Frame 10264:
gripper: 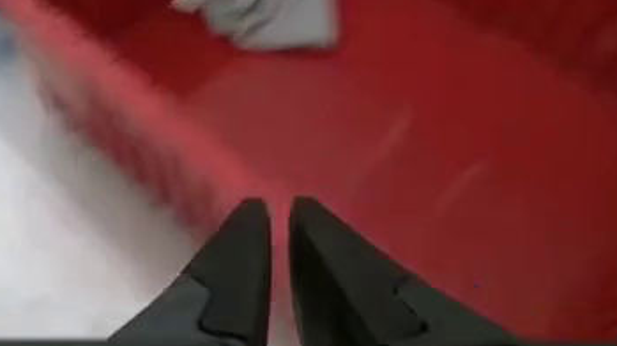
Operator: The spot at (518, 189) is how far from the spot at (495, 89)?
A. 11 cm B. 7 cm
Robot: A. 11 cm
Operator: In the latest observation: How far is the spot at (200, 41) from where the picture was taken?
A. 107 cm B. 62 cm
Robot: B. 62 cm
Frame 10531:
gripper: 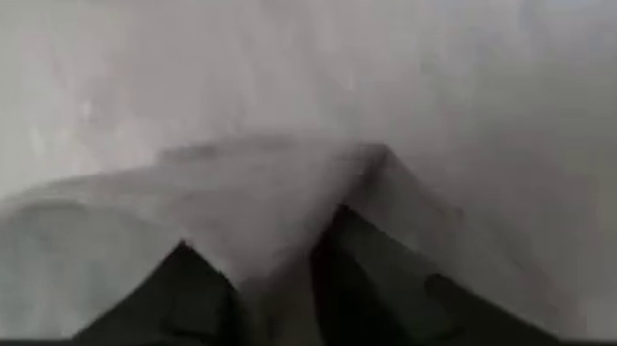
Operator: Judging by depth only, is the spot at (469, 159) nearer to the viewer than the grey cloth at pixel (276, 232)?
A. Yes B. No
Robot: B. No
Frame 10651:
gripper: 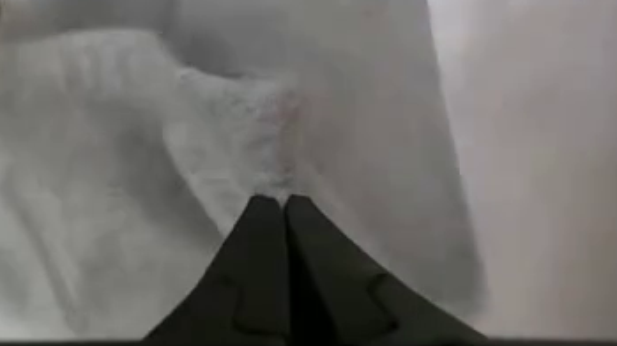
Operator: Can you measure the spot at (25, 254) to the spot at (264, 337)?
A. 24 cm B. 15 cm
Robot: B. 15 cm
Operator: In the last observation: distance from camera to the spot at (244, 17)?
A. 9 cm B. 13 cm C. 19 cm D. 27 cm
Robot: C. 19 cm
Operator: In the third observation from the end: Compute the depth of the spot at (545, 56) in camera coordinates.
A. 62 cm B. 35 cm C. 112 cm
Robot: A. 62 cm
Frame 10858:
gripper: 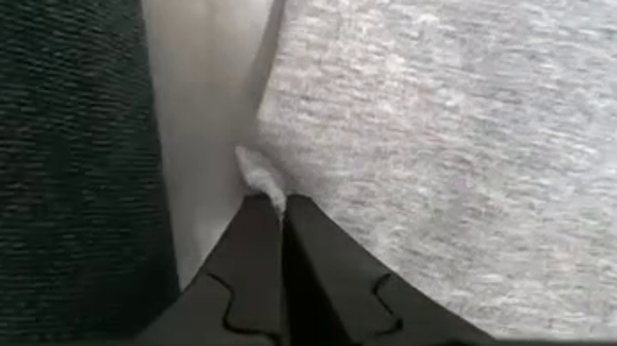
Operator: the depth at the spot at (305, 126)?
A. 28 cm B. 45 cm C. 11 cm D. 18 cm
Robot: C. 11 cm
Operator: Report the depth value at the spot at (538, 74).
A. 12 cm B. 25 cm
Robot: A. 12 cm
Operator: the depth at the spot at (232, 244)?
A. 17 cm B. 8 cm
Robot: B. 8 cm
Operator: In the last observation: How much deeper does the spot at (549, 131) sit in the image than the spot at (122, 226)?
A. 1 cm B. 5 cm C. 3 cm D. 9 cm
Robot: C. 3 cm
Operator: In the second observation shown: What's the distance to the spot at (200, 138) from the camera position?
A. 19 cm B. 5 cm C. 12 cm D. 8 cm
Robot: A. 19 cm
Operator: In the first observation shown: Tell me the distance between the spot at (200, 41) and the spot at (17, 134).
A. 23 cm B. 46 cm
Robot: A. 23 cm
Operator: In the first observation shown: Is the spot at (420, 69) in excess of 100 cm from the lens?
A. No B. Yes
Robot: A. No
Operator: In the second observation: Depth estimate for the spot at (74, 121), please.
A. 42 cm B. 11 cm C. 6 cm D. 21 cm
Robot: D. 21 cm
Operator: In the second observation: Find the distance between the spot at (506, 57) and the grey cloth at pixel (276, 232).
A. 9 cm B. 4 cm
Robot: A. 9 cm
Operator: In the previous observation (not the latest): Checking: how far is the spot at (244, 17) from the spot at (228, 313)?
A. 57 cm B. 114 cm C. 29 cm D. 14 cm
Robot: D. 14 cm
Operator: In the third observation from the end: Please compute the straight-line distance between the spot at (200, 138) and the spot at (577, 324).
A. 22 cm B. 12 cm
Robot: B. 12 cm
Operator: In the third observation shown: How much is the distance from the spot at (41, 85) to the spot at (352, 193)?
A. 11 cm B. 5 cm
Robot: A. 11 cm
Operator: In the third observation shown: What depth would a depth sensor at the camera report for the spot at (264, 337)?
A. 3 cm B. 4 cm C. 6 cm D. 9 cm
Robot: C. 6 cm
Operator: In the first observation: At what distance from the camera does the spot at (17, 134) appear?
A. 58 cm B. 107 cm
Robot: A. 58 cm
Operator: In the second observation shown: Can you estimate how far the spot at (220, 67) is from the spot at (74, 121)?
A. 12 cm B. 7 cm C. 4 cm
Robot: B. 7 cm
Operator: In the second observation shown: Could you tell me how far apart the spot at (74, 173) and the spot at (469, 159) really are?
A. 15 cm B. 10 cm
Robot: A. 15 cm
